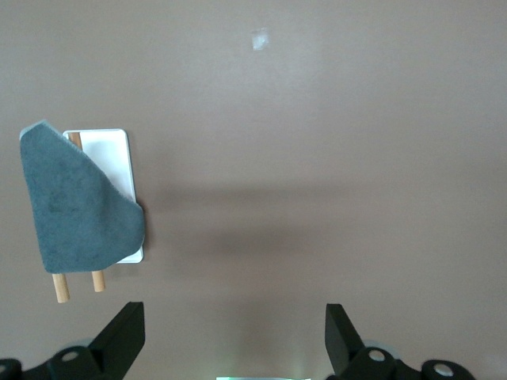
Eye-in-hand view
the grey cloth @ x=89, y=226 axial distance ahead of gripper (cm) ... 25.6
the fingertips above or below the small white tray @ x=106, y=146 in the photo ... below
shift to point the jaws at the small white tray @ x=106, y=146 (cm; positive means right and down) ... [-24.0, -11.1]
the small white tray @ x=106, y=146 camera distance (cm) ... 51.0
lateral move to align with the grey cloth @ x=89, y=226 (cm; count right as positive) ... -22.0
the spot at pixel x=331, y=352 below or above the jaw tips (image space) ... below
